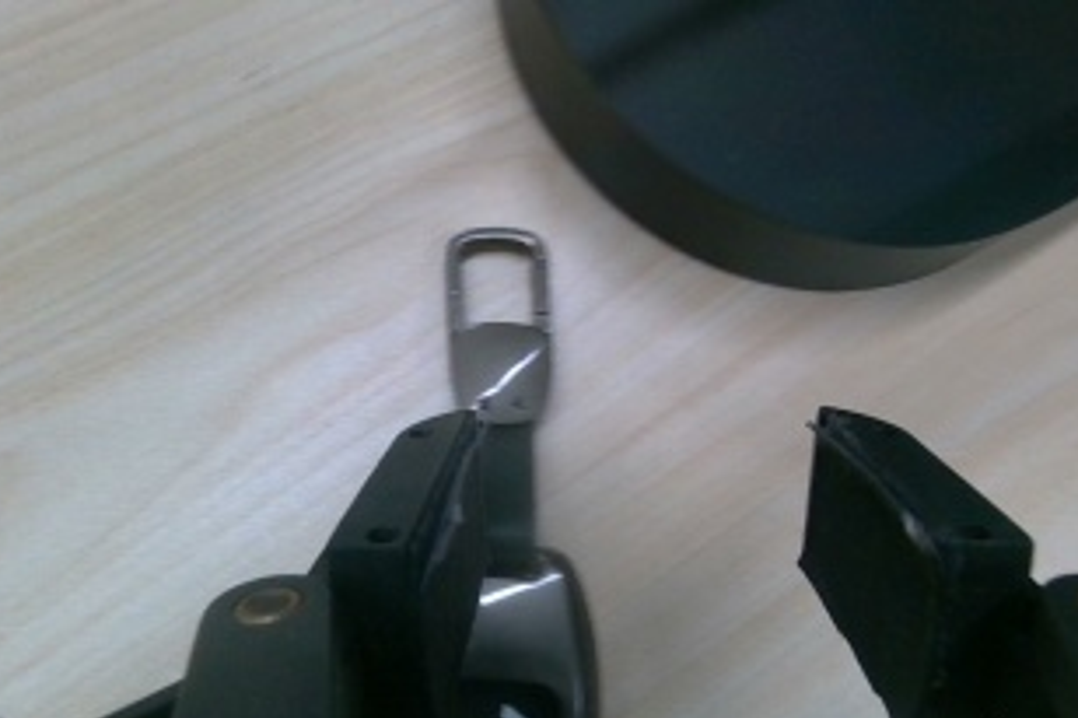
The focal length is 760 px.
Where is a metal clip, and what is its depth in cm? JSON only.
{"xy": [498, 351], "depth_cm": 15.3}
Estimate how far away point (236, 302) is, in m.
0.153
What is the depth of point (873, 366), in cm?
17.3
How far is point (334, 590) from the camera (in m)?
0.071
